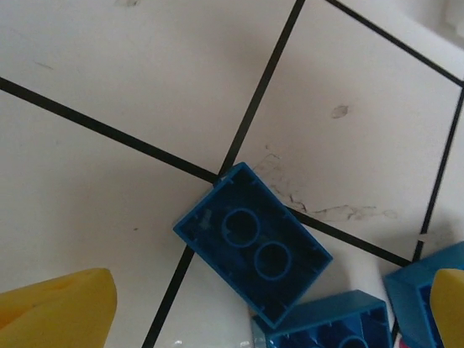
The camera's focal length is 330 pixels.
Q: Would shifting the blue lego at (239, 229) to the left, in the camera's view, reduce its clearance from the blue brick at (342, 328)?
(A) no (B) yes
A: A
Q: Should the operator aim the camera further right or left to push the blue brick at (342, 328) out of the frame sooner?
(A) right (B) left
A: B
